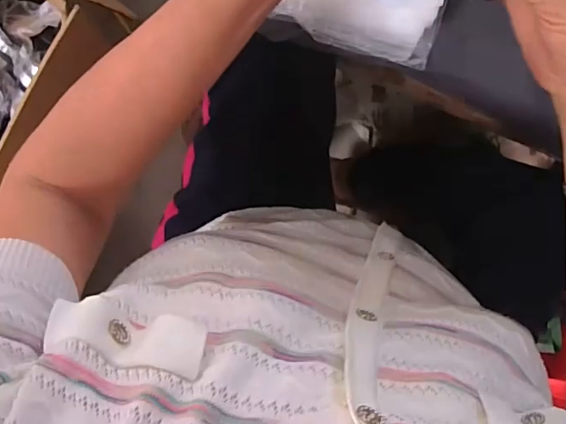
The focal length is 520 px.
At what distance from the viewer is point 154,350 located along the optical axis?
0.213m

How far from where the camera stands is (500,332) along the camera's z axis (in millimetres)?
286

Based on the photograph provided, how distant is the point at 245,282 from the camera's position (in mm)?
274

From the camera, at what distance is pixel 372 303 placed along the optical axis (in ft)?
0.965

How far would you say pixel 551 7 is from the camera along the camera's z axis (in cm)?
22.8

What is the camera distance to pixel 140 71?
286mm

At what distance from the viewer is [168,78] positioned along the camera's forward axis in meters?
0.289

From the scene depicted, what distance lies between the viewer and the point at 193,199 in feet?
1.619

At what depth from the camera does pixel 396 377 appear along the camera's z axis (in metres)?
0.231
